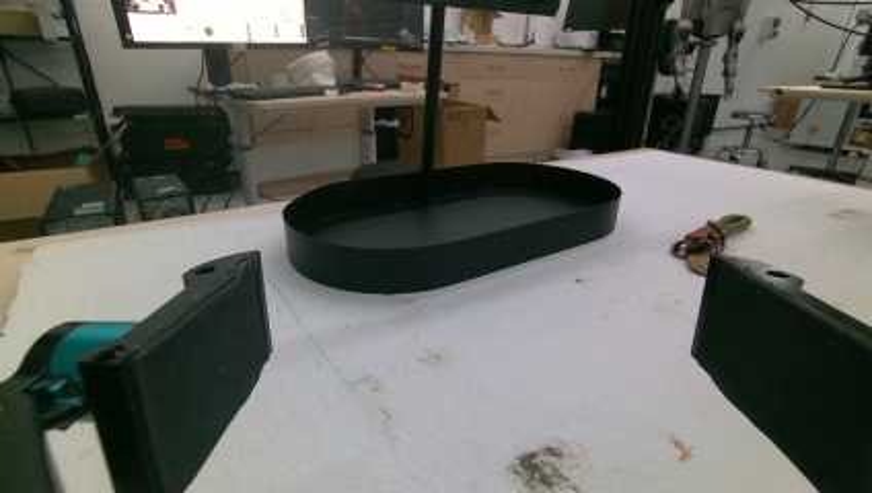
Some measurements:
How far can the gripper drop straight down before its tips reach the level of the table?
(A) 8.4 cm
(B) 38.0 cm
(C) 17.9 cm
(A)
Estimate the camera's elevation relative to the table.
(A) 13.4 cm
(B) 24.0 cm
(A)
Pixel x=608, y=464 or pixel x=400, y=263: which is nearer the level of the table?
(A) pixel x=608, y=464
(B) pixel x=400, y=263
(A)
